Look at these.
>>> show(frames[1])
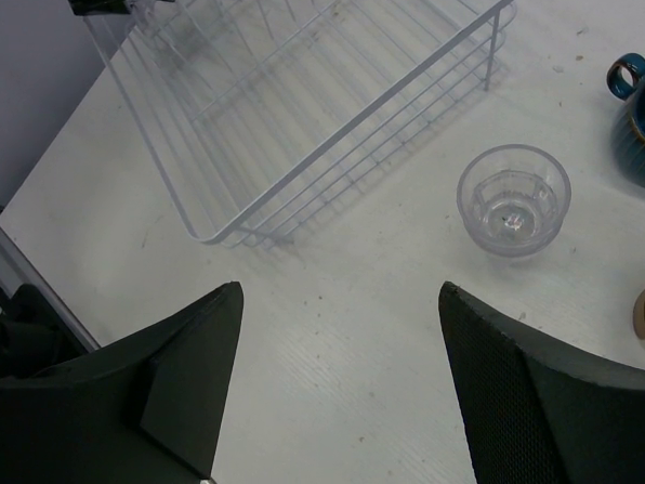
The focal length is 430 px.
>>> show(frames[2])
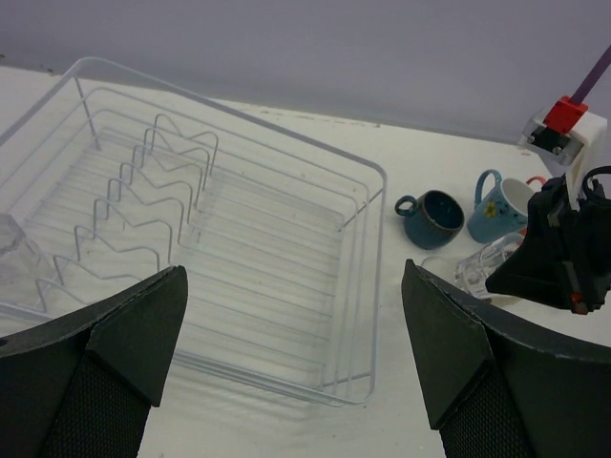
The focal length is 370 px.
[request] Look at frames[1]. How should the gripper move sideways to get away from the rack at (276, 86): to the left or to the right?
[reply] right
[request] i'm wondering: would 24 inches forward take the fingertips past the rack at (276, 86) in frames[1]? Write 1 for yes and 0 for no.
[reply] 1
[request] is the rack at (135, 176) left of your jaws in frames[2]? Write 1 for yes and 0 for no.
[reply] 1
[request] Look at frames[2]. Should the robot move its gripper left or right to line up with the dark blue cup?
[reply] right
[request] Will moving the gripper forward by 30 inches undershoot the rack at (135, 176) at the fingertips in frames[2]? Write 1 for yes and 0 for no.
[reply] 0
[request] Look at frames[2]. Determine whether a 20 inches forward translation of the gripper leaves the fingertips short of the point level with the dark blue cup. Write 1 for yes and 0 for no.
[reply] 0
